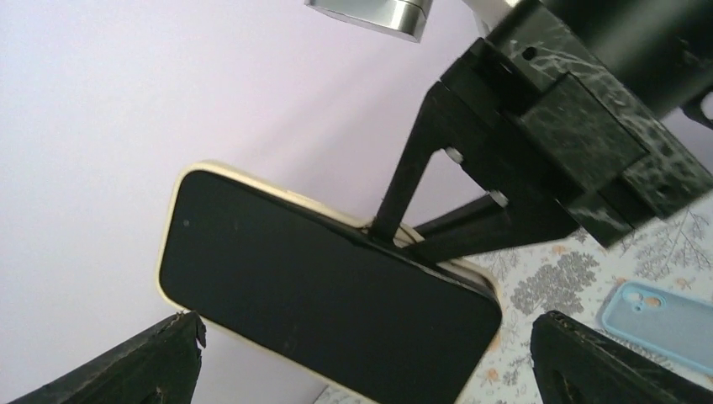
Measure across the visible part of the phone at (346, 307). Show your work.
True size ≈ 14.5 cm
Endpoints: (169, 231), (477, 363)
Apparent size = √((477 - 169)² + (363 - 231)²) = 335 px
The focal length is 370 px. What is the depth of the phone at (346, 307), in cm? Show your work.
Distance from the camera = focal length × true size / apparent size = 370 × 14.5 / 335 = 16.0 cm
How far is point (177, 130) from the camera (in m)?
0.375
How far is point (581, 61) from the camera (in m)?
0.081
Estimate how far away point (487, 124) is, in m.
0.109
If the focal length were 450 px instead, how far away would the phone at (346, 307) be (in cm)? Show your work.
Distance from the camera = focal length × true size / apparent size = 450 × 14.5 / 335 = 19.5 cm
